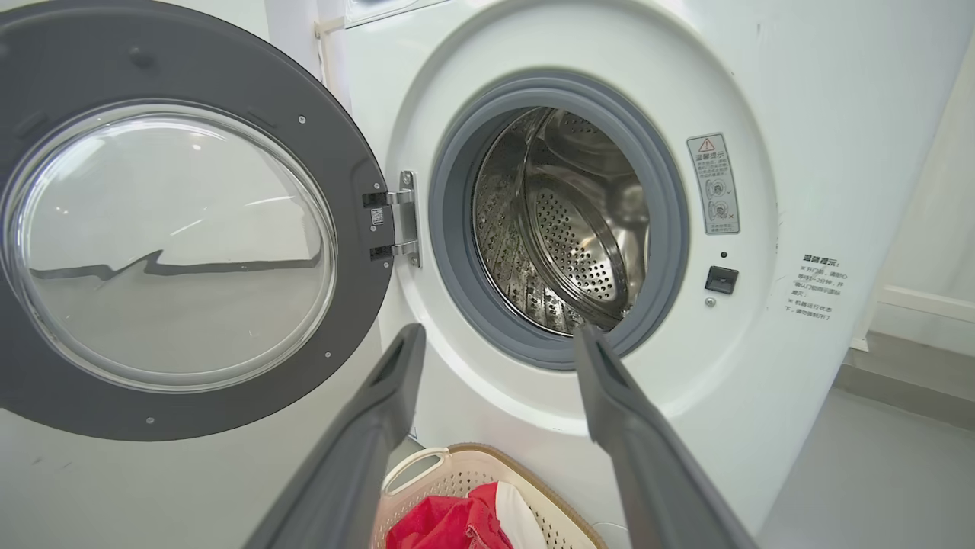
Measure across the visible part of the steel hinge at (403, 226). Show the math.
Actual size ≈ 11.7 cm
Edges: (400, 173), (406, 256)
Size in the image = √((406 − 400)² + (256 − 173)²) = 83 px
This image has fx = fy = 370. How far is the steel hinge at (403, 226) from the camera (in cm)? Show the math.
Distance from the camera = focal length × actual size ÷ size in the image = 370 × 11.7 ÷ 83 = 52.2 cm
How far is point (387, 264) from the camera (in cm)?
52.9
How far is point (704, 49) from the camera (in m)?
0.26
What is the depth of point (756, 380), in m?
0.30
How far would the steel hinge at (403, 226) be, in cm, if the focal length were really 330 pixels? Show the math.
Distance from the camera = focal length × actual size ÷ size in the image = 330 × 11.7 ÷ 83 = 46.5 cm
